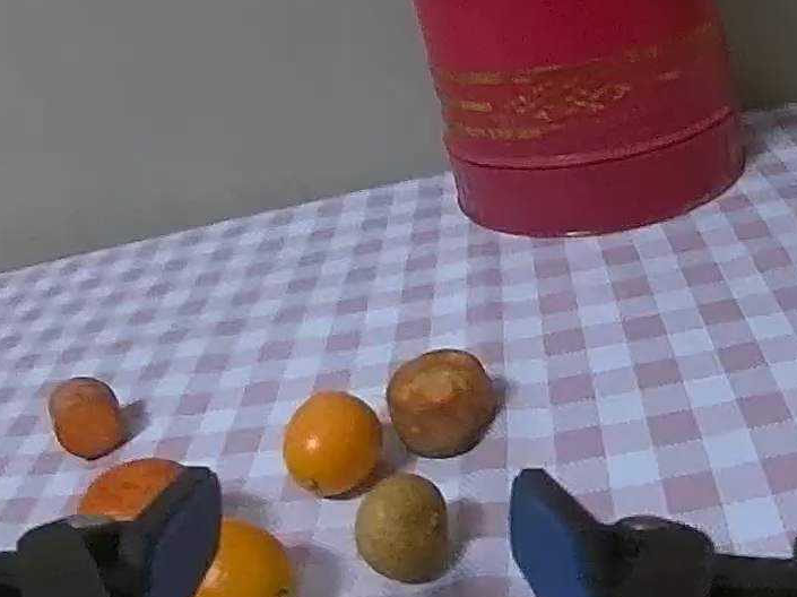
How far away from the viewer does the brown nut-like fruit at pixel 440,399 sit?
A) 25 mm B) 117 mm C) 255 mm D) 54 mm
C) 255 mm

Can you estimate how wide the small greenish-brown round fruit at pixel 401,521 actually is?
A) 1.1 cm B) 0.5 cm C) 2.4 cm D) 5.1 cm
C) 2.4 cm

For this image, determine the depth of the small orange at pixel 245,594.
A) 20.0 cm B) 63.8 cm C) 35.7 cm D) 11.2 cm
A) 20.0 cm

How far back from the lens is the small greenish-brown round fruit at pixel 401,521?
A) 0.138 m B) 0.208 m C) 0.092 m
B) 0.208 m

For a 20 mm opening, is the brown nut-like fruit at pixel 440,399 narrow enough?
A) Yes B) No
B) No

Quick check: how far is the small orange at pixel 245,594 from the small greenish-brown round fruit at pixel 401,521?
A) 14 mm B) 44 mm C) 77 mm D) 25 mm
B) 44 mm

